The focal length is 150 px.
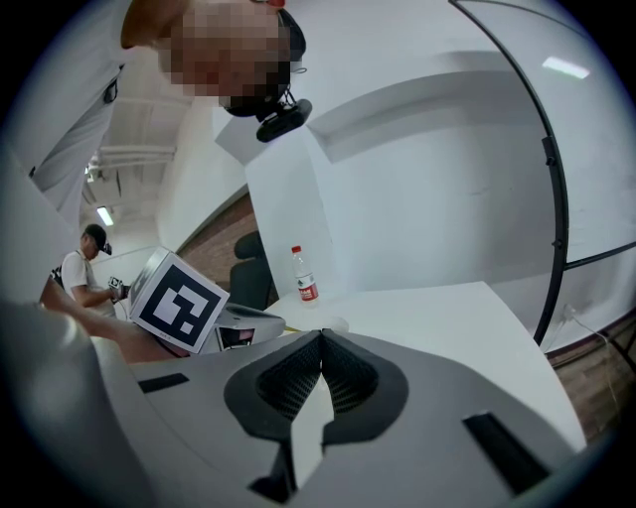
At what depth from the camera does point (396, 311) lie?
36.5cm

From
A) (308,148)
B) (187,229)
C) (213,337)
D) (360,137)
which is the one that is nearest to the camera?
(213,337)

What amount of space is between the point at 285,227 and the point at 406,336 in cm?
58.6

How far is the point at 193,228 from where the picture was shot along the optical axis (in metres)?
1.398

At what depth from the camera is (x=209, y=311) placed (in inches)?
3.74

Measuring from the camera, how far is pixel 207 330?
93 millimetres

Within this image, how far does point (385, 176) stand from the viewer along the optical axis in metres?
0.559

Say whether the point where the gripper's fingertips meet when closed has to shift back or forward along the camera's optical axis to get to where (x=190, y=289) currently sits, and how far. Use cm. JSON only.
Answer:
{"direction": "back", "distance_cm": 2.1}

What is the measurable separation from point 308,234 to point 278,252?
205 millimetres

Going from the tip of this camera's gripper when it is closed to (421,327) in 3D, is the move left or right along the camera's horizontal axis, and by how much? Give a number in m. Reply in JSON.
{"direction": "right", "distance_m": 0.231}

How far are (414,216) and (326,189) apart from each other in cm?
37.8

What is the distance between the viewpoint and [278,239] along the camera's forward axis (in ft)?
2.270

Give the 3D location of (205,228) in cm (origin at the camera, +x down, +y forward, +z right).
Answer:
(-29.5, 149.6, -132.8)

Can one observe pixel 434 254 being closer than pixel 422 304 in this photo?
No

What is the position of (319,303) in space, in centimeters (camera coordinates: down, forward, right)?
(18.3, 54.0, 0.2)

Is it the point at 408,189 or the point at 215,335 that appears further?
the point at 408,189

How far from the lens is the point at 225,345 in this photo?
0.120 meters

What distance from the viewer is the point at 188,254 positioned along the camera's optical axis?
2.090 meters

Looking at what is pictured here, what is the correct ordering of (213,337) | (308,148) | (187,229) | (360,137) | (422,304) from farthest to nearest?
(187,229) → (360,137) → (308,148) → (422,304) → (213,337)

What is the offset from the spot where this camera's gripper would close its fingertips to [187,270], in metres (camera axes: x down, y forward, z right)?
(-0.042, -0.022, -0.084)

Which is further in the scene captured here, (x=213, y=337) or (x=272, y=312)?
(x=272, y=312)

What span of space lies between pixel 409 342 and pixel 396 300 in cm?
18.3

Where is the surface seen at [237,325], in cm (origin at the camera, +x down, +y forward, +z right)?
(6.8, 12.4, -7.8)

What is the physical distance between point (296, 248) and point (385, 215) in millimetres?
399

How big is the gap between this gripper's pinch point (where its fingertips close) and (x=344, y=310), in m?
0.374

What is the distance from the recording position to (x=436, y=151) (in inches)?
16.96

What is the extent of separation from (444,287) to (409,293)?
0.114m
